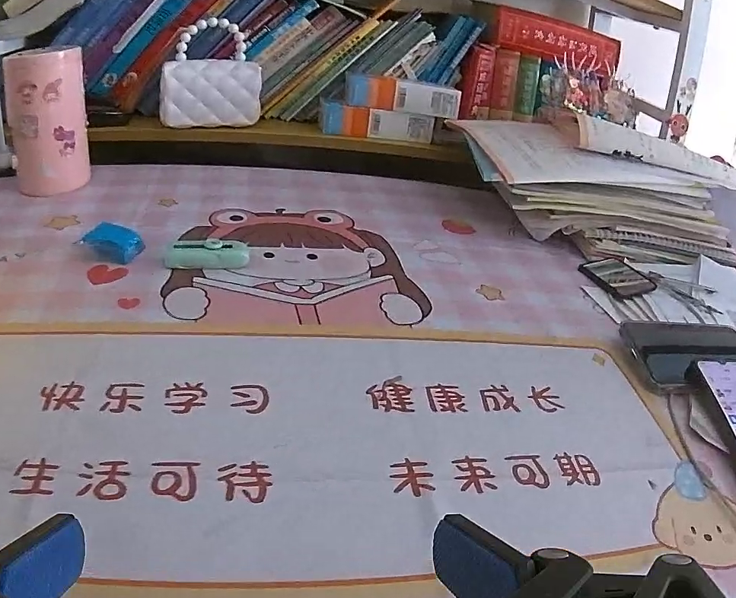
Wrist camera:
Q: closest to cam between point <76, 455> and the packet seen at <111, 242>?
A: point <76, 455>
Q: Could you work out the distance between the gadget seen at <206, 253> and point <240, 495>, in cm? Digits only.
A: 23.5
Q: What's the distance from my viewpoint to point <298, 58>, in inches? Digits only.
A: 27.9
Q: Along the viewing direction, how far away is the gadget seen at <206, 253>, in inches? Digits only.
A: 17.4
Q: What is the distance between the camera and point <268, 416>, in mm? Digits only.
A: 313
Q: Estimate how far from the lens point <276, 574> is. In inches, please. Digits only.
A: 8.9
